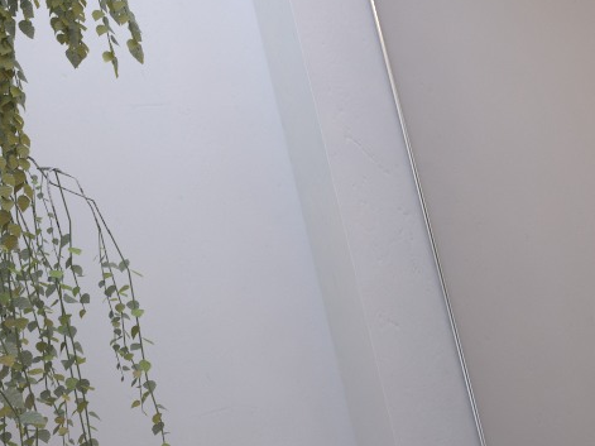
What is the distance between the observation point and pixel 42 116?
10.3 ft

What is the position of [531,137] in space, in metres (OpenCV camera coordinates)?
(0.63, -0.24, 2.98)

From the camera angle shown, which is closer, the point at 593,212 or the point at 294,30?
the point at 593,212

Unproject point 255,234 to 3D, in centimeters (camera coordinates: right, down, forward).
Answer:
(-10, 3, 333)

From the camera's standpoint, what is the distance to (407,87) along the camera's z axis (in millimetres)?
3432

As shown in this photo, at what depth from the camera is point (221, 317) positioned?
3199 mm

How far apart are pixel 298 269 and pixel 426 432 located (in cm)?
62

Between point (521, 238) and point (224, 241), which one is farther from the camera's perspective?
point (224, 241)

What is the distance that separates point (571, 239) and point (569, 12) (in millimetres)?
625

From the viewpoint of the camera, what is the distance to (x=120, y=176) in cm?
319

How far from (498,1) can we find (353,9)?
598 mm

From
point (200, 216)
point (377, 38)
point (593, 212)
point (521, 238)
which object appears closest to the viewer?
point (593, 212)

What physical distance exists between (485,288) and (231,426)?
0.77 meters

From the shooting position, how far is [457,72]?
127 inches

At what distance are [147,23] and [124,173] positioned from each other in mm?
472

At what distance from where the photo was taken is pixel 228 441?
3.10 meters

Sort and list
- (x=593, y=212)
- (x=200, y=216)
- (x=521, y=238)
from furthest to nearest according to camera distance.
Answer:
1. (x=200, y=216)
2. (x=521, y=238)
3. (x=593, y=212)

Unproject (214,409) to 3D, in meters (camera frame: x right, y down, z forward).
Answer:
(-0.19, 0.50, 3.11)

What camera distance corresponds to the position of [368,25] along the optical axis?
353 centimetres

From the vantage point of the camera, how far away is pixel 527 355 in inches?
120

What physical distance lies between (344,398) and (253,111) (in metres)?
0.91

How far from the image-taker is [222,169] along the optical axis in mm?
3343

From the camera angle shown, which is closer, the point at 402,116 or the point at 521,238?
the point at 521,238
